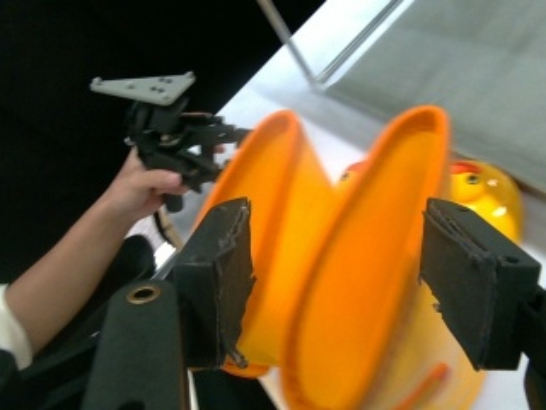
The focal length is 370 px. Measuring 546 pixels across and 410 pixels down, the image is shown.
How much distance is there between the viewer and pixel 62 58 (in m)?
1.17

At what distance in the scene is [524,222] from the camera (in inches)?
11.28

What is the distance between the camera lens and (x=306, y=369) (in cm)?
15.3

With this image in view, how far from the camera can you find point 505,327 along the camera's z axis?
0.07 metres

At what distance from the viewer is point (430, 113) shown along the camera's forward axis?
16.9 cm

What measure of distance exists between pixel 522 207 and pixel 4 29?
1313mm

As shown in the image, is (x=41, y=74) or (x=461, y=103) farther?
(x=41, y=74)

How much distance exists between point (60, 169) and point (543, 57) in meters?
1.42

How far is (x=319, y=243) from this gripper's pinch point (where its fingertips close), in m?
0.06

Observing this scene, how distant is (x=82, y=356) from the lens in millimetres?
67

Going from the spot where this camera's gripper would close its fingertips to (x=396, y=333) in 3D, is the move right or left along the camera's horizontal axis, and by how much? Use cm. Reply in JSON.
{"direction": "right", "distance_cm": 2.4}

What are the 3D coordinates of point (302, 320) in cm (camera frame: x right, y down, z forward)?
(1.3, 4.9, 15.8)

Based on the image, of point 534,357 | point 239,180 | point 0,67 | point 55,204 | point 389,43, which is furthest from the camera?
point 55,204

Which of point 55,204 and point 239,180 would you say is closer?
point 239,180

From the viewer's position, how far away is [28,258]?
4.908ft

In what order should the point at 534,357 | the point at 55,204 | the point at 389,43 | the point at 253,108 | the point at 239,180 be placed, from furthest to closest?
the point at 55,204, the point at 253,108, the point at 389,43, the point at 239,180, the point at 534,357

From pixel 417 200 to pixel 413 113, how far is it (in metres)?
0.04

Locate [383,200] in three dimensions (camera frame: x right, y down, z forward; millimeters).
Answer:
(54, -2, 178)

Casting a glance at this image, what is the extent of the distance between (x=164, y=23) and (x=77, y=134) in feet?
1.55

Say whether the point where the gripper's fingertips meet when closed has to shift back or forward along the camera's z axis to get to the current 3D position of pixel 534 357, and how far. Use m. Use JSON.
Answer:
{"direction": "back", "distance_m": 0.047}

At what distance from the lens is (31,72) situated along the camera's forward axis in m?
1.16

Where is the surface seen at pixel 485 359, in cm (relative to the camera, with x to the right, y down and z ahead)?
(4.3, 3.1, 7.1)

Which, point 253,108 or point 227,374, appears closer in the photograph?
point 227,374

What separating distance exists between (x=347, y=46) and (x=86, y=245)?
17.04 inches

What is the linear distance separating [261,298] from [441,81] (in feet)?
1.13

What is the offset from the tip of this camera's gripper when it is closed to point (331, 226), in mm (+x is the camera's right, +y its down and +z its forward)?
(9, 3, 58)

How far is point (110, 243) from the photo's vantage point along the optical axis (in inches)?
18.98
